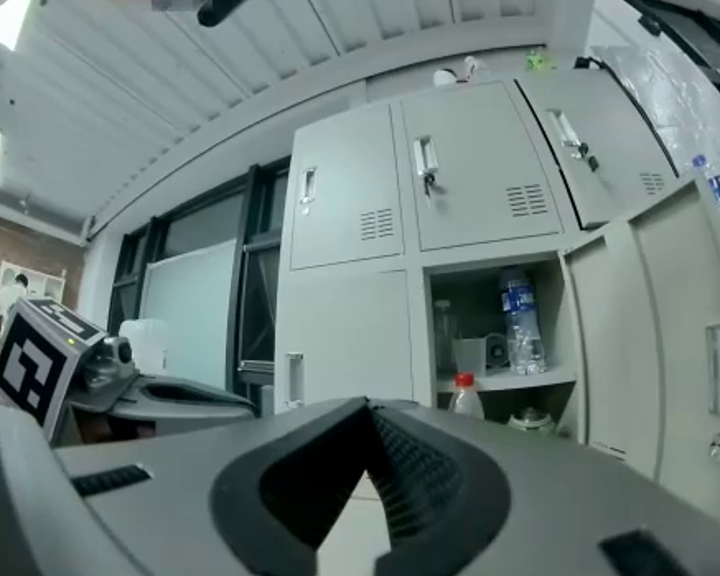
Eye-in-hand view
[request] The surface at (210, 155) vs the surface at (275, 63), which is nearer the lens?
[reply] The surface at (275, 63)
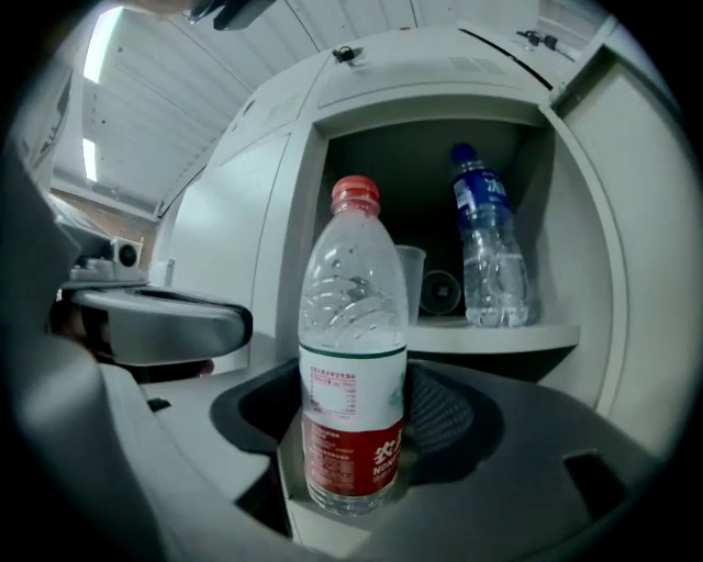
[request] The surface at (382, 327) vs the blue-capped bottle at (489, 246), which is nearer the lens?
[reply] The surface at (382, 327)
